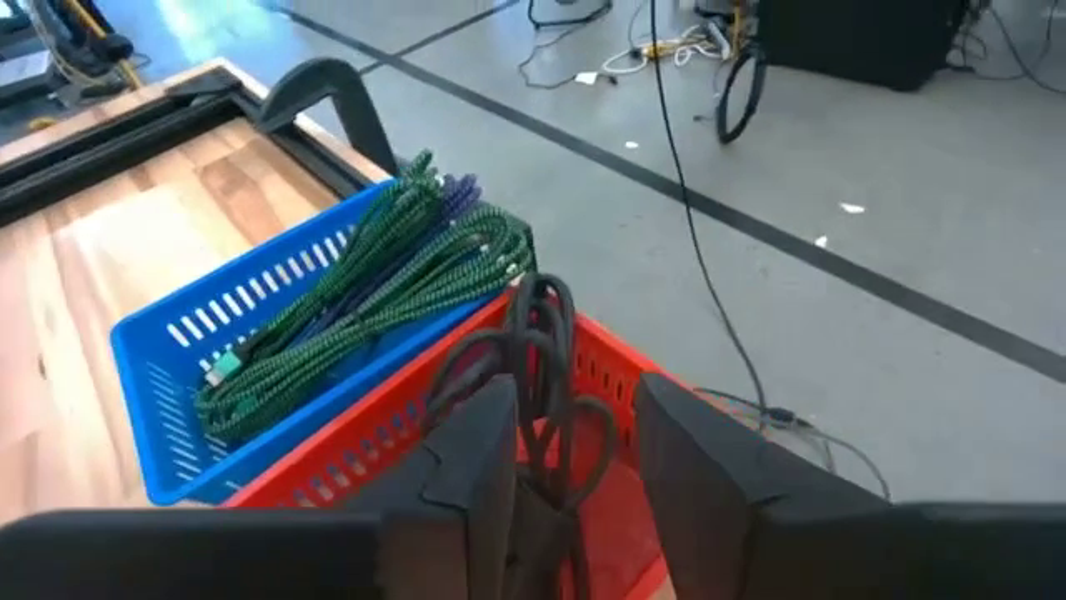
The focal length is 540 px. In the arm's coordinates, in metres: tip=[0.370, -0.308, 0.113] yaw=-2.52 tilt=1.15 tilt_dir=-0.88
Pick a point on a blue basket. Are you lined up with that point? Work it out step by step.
Blue basket: pixel (172, 339)
Going straight down, the gripper lands at: (607, 585)
Error right in the image ≈ -0.194 m
Error up in the image ≈ 0.104 m
Image right, in the arm's axes = (cos(yaw), sin(yaw)) = (cos(-2.52), sin(-2.52)) = (-0.813, -0.582)
Image up, in the arm's axes = (-sin(yaw), cos(yaw)) = (0.582, -0.813)
Move = error right × image right + error up × image up = -0.194 × (-0.813, -0.582) + 0.104 × (0.582, -0.813) = (0.218, 0.028) m
New position = tip + move = (0.370, -0.308) + (0.218, 0.028) = (0.588, -0.280) m
Length of the move = √(0.218² + 0.028²) = 0.220 m
Lined up (within 0.02 m)? 0.220 ≥ 0.02, so no
